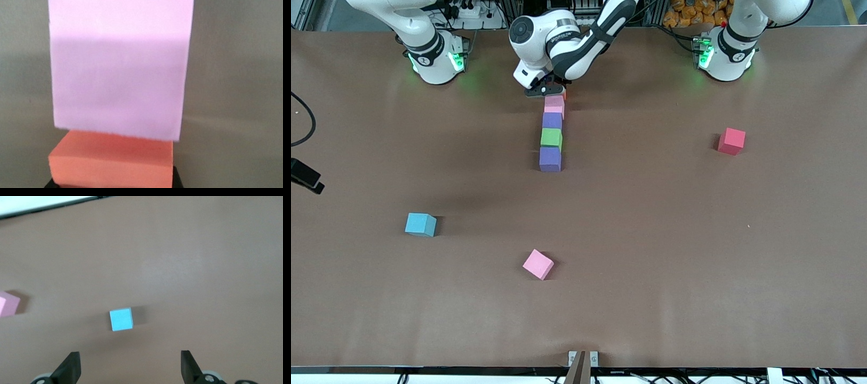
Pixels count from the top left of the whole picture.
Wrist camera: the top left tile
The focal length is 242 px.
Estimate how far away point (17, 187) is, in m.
0.222
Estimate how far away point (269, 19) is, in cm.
13.8
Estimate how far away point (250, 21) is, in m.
0.140
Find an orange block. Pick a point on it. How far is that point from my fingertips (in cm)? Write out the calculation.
Where the fingertips would meet: pixel (118, 184), depth ≈ 16.4 cm
Orange block: pixel (112, 180), depth ≈ 12.2 cm
Ahead = object depth − fingertip depth = 12.2 − 16.4 = -4.2 cm
Right of the fingertips ≈ -0.1 cm
Down from the fingertips ≈ -1.8 cm
Straight-line distance = √(ahead² + right² + down²) = √((-4.2)² + (-0.1)² + (-1.8)²) = 4.6 cm
